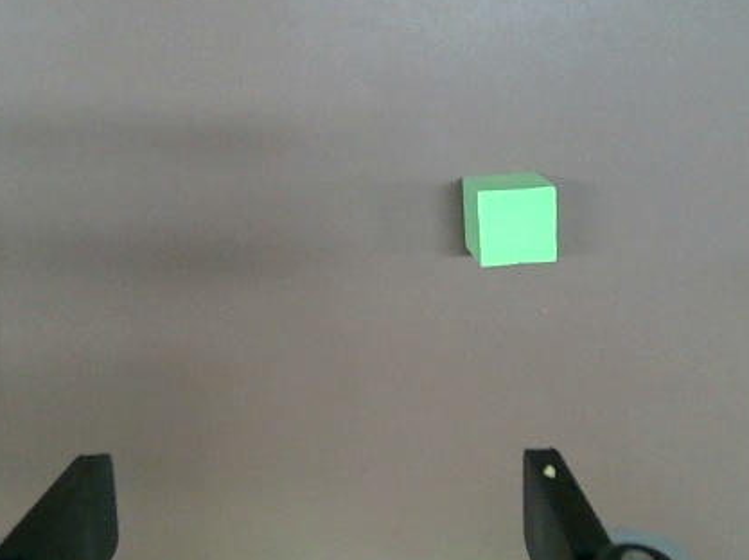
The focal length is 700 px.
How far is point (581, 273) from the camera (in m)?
0.60
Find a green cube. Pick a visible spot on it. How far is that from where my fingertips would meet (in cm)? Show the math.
Where the fingertips would meet: pixel (321, 460), depth ≈ 16.4 cm
Green cube: pixel (509, 209), depth ≈ 52.3 cm
Ahead = object depth - fingertip depth = 52.3 - 16.4 = 35.9 cm
Right of the fingertips ≈ 11.7 cm
Down from the fingertips ≈ -5.8 cm
Distance = sqrt(ahead^2 + right^2 + down^2) = sqrt(35.9^2 + 11.7^2 + (-5.8)^2) = 38.2 cm
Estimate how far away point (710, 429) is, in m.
0.64
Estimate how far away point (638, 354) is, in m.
0.62
